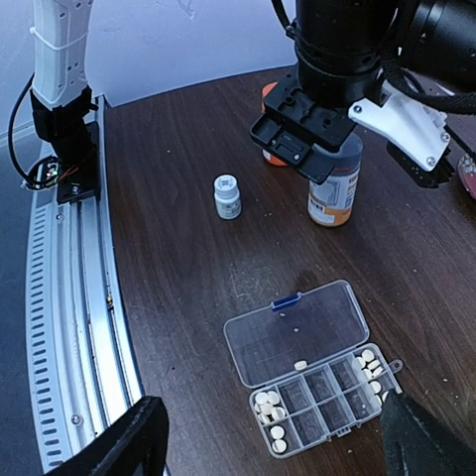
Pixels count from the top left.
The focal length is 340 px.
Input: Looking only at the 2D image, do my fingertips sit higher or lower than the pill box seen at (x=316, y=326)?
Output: lower
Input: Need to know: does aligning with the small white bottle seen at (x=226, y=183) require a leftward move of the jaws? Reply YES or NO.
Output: YES
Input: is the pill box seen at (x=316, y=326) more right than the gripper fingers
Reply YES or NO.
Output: YES
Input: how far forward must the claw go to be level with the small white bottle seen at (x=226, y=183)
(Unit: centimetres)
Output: approx. 30.5 cm
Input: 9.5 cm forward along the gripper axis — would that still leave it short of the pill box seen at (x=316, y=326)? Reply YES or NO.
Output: YES
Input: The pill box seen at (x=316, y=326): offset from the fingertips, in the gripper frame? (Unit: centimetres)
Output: right 4.5 cm, down 12.6 cm and forward 19.8 cm
